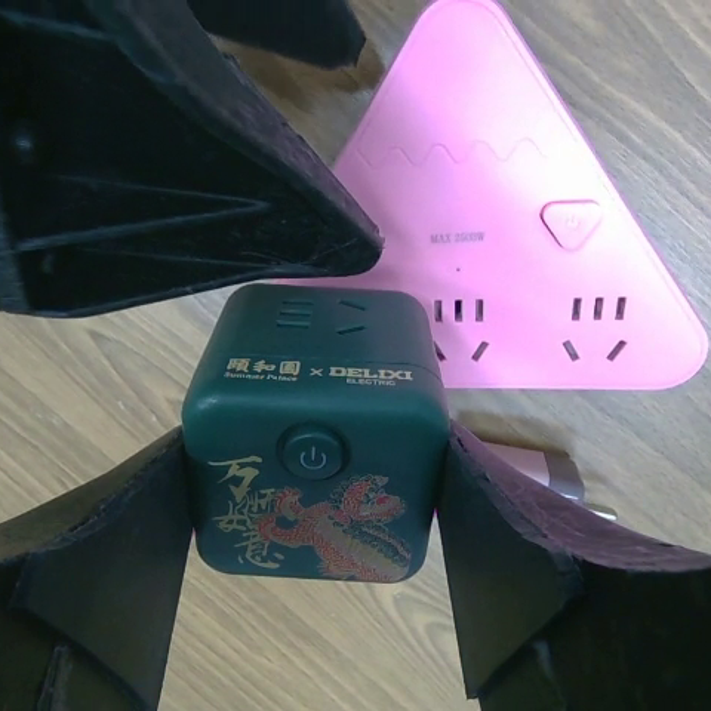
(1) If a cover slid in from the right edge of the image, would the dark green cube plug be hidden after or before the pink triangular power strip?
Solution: after
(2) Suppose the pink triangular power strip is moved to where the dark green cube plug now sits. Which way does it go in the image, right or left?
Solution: left
